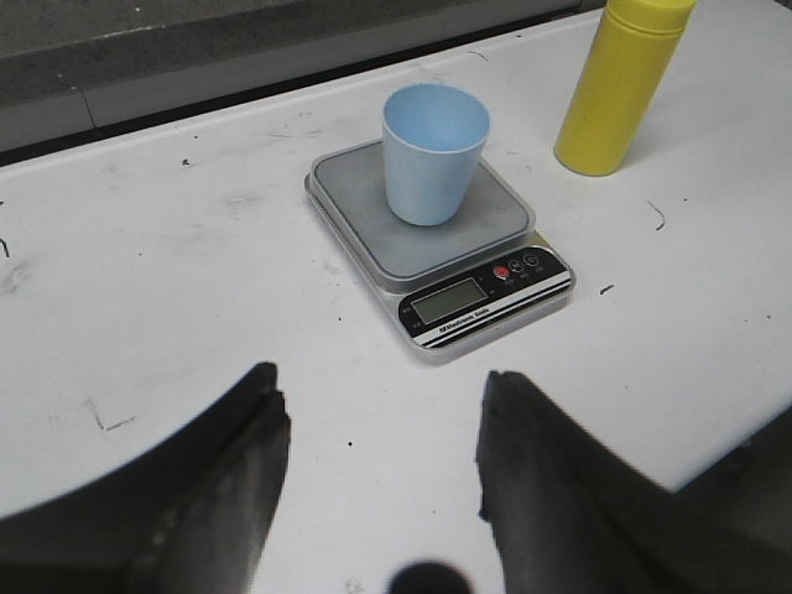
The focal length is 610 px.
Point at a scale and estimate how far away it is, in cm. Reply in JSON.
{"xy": [458, 284], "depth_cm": 44.6}
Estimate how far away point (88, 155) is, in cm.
53.7
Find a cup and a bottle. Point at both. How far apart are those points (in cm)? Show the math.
Cup: pixel (436, 124), depth ≈ 45.2 cm
Bottle: pixel (639, 31), depth ≈ 46.1 cm
Offset across the image ≈ 16.9 cm
Depth offset = 46.1 - 45.2 = 0.9 cm
Total distance = sqrt(offset across the image^2 + depth offset^2) = sqrt(16.9^2 + 0.9^2) = 16.9 cm
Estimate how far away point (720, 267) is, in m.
0.510
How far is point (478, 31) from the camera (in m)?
0.723
